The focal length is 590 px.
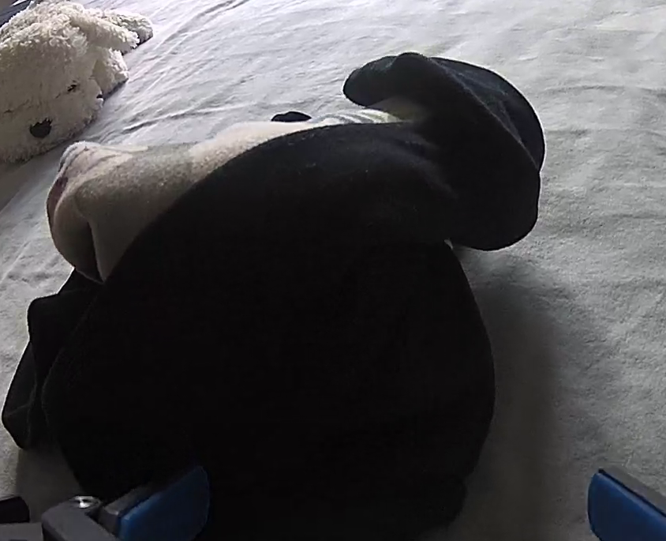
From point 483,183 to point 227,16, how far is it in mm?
572

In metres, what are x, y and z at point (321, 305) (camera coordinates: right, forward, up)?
(-0.003, 0.150, -0.009)

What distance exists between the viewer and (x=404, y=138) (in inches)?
6.88

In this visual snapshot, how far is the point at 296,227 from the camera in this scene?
14.3 centimetres

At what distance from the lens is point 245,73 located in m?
0.480

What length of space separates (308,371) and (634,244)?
0.169 metres

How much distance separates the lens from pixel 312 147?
15.3cm

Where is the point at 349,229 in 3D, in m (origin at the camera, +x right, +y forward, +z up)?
(0.004, 0.149, 0.010)

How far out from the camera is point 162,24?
0.709 m

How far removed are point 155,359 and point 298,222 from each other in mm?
49

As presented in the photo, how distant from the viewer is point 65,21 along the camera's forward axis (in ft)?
1.499

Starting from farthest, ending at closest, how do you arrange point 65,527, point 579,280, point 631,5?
point 631,5, point 579,280, point 65,527

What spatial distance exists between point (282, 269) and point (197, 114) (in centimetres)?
33.1

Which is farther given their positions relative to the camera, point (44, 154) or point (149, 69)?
point (149, 69)

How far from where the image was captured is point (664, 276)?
22.0 cm

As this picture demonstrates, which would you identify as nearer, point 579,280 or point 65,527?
point 65,527

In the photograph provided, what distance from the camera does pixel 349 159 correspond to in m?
0.155

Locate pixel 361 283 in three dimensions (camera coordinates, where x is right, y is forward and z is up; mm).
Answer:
(8, 155, -3)

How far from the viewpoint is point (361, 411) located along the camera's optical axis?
0.512ft

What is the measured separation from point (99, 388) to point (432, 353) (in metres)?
0.095

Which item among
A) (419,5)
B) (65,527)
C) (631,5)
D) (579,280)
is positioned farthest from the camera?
(419,5)

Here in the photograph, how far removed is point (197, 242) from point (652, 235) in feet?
0.664

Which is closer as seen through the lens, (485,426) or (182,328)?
(182,328)
